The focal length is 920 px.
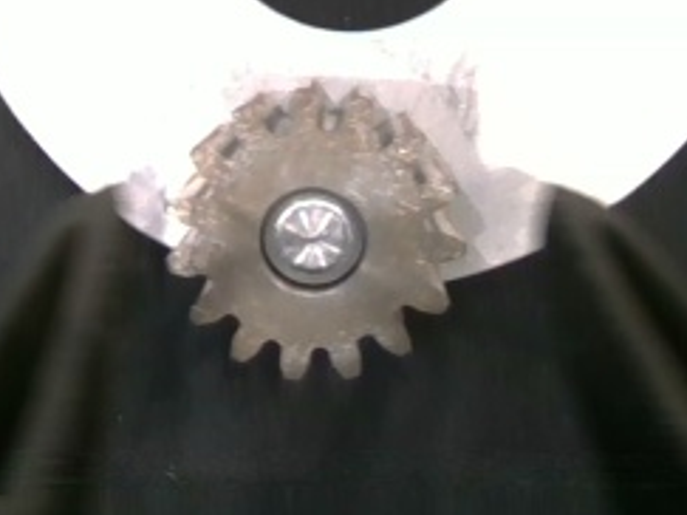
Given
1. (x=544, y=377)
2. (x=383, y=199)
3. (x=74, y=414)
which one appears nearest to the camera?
(x=74, y=414)

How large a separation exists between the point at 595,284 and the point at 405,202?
24 millimetres

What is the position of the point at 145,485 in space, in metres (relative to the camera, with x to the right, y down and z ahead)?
(-0.039, 0.045, 0.178)

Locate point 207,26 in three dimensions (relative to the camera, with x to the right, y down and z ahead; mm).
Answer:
(-22, -37, 146)

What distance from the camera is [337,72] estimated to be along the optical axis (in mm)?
148

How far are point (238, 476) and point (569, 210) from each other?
0.288 ft

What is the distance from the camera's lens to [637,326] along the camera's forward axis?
100 mm

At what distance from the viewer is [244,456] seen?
6.95 inches

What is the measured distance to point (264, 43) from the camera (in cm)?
14.7

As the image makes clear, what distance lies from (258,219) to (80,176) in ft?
0.160

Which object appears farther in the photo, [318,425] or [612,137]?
[318,425]

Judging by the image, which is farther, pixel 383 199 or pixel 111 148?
pixel 111 148

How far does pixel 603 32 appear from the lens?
0.147 metres

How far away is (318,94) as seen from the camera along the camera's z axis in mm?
121

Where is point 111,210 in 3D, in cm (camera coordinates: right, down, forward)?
(-3.0, -0.6, 11.7)

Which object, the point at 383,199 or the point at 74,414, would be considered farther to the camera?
the point at 383,199

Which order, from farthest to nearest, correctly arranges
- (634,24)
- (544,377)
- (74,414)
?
(544,377) → (634,24) → (74,414)

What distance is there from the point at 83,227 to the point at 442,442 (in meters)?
0.089

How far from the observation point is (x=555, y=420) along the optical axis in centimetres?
17.4

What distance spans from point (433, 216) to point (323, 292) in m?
0.017

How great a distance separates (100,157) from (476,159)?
2.45 inches

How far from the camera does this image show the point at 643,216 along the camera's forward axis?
163 mm

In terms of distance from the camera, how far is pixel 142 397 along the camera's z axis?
0.173m
